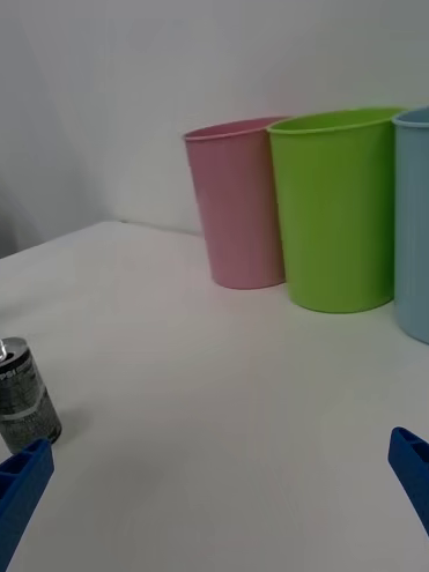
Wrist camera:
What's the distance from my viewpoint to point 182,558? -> 296mm
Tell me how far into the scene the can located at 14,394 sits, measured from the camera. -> 390mm
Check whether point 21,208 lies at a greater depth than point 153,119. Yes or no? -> Yes
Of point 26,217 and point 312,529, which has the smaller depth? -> Point 312,529
